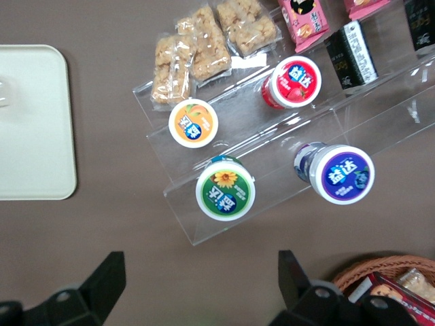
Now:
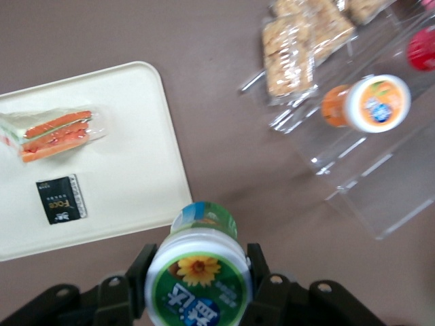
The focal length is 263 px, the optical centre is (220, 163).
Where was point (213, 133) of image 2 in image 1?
[107, 125]
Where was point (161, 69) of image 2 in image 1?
[70, 57]
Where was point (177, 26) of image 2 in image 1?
[91, 22]
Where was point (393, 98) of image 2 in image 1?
[204, 120]
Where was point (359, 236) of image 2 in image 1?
[225, 247]
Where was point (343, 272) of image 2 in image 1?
[206, 278]
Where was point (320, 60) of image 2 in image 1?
[201, 80]
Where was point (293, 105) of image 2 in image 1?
hidden
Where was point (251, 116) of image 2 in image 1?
[143, 117]
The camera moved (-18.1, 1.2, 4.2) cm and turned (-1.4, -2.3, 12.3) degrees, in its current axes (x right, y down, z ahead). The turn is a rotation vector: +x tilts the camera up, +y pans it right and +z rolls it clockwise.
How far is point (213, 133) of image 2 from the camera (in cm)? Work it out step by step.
Same point in image 1: (107, 125)
Lens distortion: small
With the camera's turn undone = (107, 125) rotated by (1.4, 2.3, -12.3) degrees = (113, 143)
Parallax in x = 113 - 213 = -100 px
Pixels from centre = 113 - 220 = -107 px
Depth = (focal length * move right - pixels from centre * move ahead) / parallax = (263 * (-18.1) - (-107) * 4.2) / (-100) = (-4760.3 - (-449.4)) / (-100) = -4310.9 / (-100) = 43.1 cm
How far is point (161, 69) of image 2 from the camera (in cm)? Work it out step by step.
Same point in image 1: (70, 57)
Lens distortion: small
With the camera's turn undone = (70, 57) rotated by (1.4, 2.3, -12.3) degrees = (63, 85)
Parallax in x = 63 - 161 = -98 px
Pixels from centre = 63 - 220 = -157 px
Depth = (focal length * move right - pixels from centre * move ahead) / parallax = (263 * (-18.1) - (-157) * 4.2) / (-98) = (-4760.3 - (-659.4)) / (-98) = -4100.9 / (-98) = 41.8 cm
